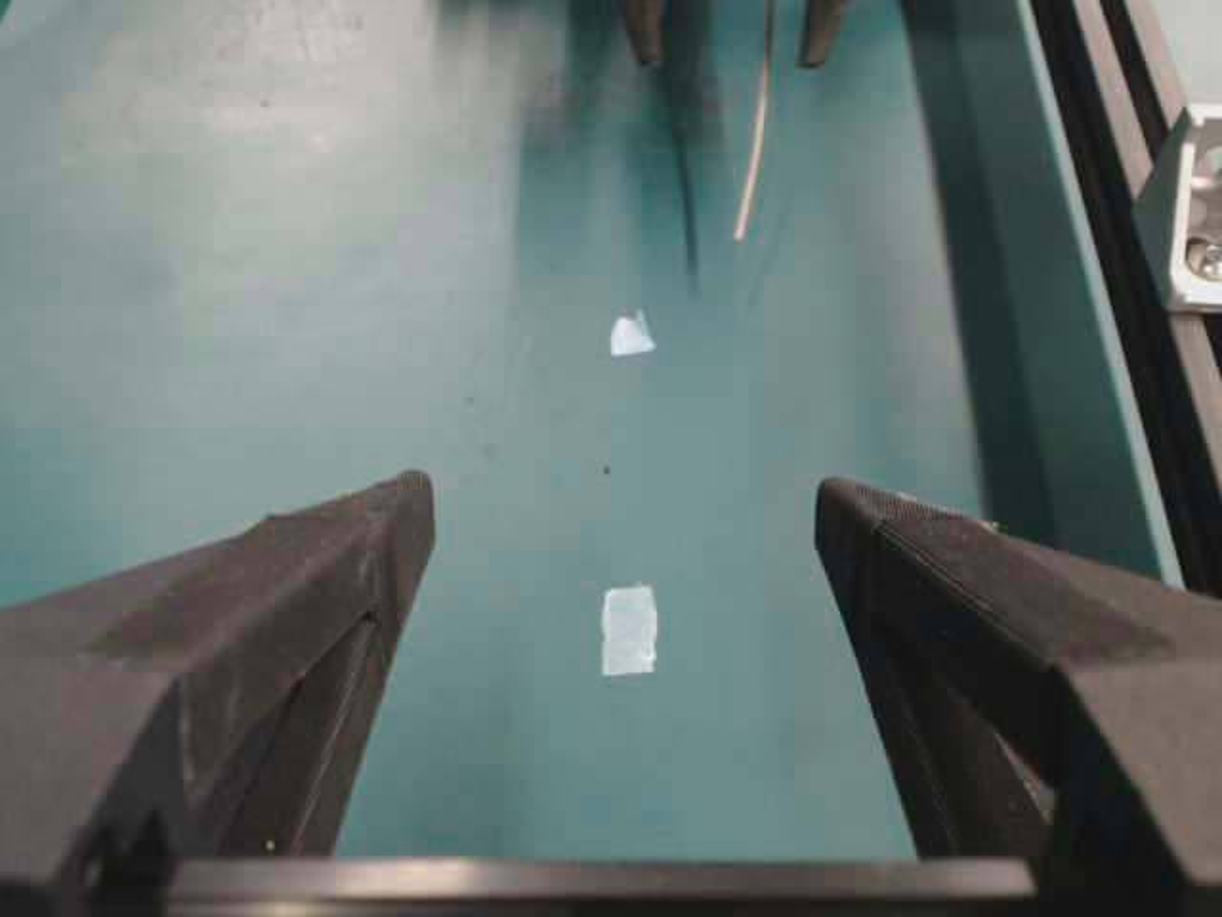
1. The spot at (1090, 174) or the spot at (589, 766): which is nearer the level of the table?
The spot at (589, 766).
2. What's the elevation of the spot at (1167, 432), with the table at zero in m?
Approximately 0.025 m.
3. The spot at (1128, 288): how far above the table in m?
Approximately 0.026 m.
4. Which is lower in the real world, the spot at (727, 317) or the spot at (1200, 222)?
The spot at (727, 317).
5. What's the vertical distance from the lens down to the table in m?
Approximately 0.206 m.
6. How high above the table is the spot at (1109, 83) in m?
Approximately 0.034 m.
